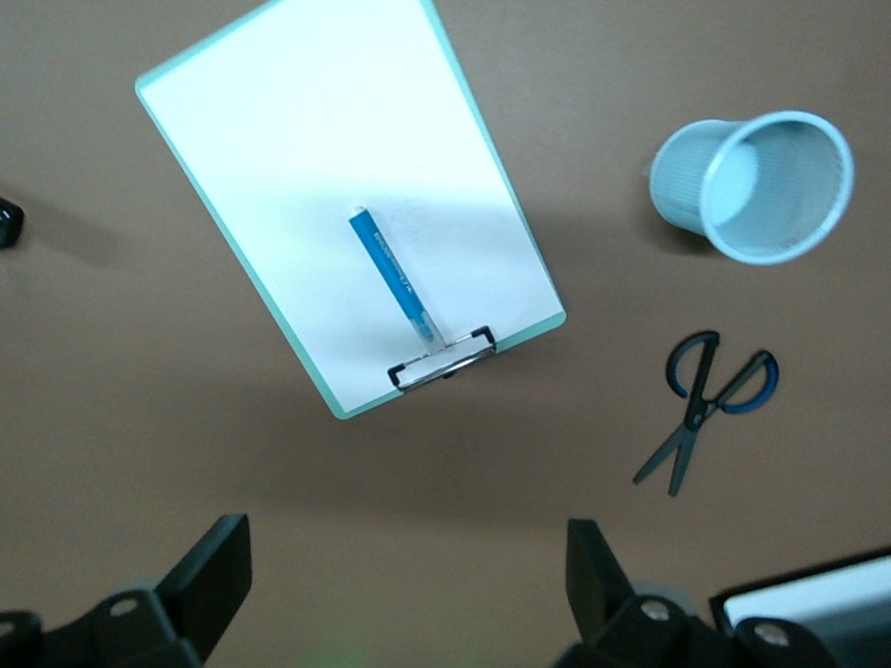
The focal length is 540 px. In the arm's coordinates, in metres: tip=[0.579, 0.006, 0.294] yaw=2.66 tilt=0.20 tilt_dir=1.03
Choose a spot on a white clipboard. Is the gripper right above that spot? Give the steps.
White clipboard: pixel (279, 139)
Going straight down, the gripper lands at: (436, 297)
Error right in the image ≈ -0.117 m
Error up in the image ≈ 0.124 m
Image right, in the arm's axes = (cos(yaw), sin(yaw)) = (cos(2.66), sin(2.66)) = (-0.886, 0.463)
Image up, in the arm's axes = (-sin(yaw), cos(yaw)) = (-0.463, -0.886)
Move = error right × image right + error up × image up = -0.117 × (-0.886, 0.463) + 0.124 × (-0.463, -0.886) = (0.046, -0.164) m
Target = tip + move = (0.579, 0.006) + (0.046, -0.164) = (0.625, -0.158) m
Distance to move = √(0.046² + (-0.164)²) = 0.170 m
Lined up (within 0.02 m)? 0.170 ≥ 0.02, so no
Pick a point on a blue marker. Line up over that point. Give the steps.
Blue marker: pixel (394, 279)
Going straight down, the gripper lands at: (436, 297)
Error right in the image ≈ -0.032 m
Error up in the image ≈ 0.018 m
Image right, in the arm's axes = (cos(yaw), sin(yaw)) = (cos(2.66), sin(2.66)) = (-0.886, 0.463)
Image up, in the arm's axes = (-sin(yaw), cos(yaw)) = (-0.463, -0.886)
Move = error right × image right + error up × image up = -0.032 × (-0.886, 0.463) + 0.018 × (-0.463, -0.886) = (0.020, -0.031) m
Target = tip + move = (0.579, 0.006) + (0.020, -0.031) = (0.599, -0.025) m
Distance to move = √(0.020² + (-0.031)²) = 0.037 m
Already lined up (within 0.02 m)? 0.037 ≥ 0.02, so no
